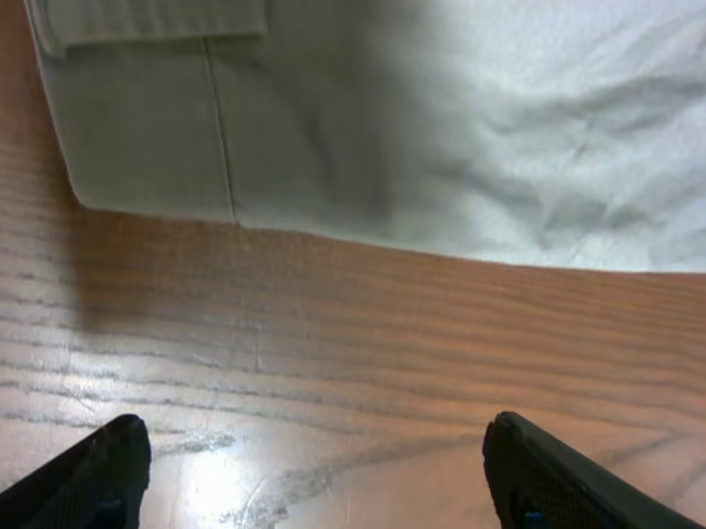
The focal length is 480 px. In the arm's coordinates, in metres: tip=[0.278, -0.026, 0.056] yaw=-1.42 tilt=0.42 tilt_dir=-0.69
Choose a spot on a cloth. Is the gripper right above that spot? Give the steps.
Cloth: at (538, 132)
Where the gripper would land: (250, 334)
Gap right in the image ≈ 0.105 m
Gap up in the image ≈ 0.068 m
Image right, in the arm's axes = (cos(yaw), sin(yaw)) = (cos(-1.42), sin(-1.42)) = (0.150, -0.989)
Image up, in the arm's axes = (-sin(yaw), cos(yaw)) = (0.989, 0.150)
Move = gap right · image right + gap up · image up = 0.105 · (0.150, -0.989) + 0.068 · (0.989, 0.150) = (0.083, -0.094) m
Target = tip + move = (0.278, -0.026) + (0.083, -0.094) = (0.361, -0.120) m
Distance to move = √(0.083² + (-0.094)²) = 0.125 m
Lined up (within 0.02 m)? 0.125 ≥ 0.02, so no
